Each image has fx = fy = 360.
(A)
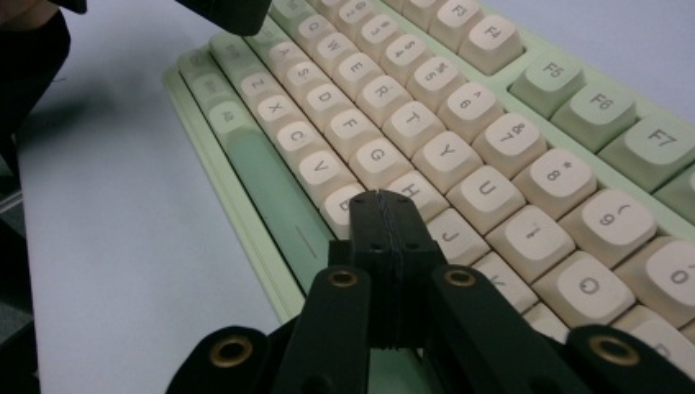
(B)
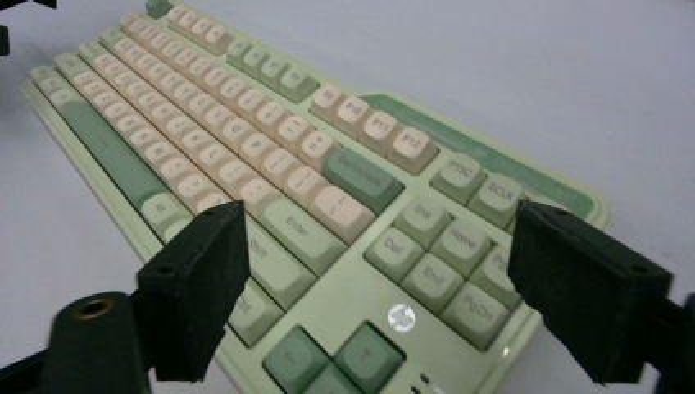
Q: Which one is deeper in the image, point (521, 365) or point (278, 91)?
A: Point (278, 91).
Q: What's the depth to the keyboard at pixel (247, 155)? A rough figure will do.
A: 19 cm.
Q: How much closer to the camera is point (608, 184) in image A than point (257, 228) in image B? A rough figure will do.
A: 5 cm.
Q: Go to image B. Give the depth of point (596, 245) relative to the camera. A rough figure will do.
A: 7 cm.
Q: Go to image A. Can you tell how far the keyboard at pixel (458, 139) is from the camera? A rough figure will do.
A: 12 cm.
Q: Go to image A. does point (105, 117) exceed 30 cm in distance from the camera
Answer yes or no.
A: No.
